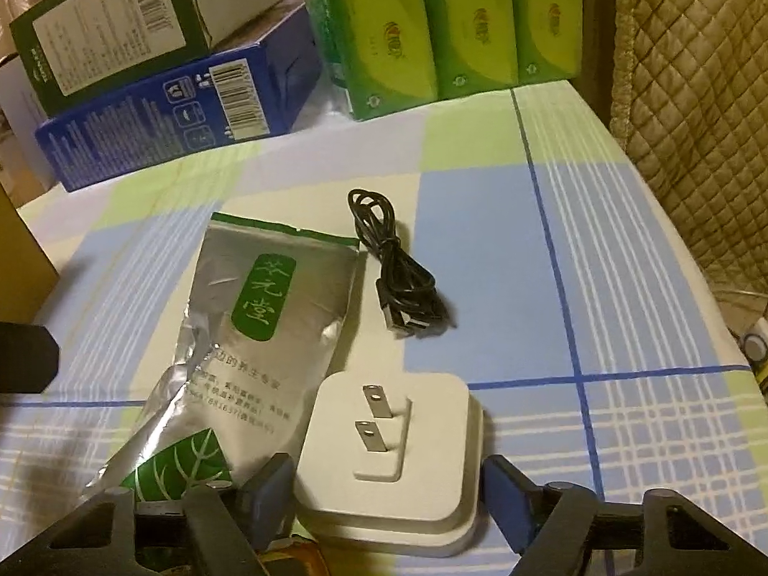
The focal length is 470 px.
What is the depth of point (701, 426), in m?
0.161
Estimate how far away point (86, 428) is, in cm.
21.1
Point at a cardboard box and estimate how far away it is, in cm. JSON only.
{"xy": [160, 5], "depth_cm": 26.6}
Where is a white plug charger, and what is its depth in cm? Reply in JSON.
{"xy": [388, 471], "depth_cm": 14.3}
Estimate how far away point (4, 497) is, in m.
0.189
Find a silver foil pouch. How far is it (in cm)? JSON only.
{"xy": [270, 294], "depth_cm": 19.2}
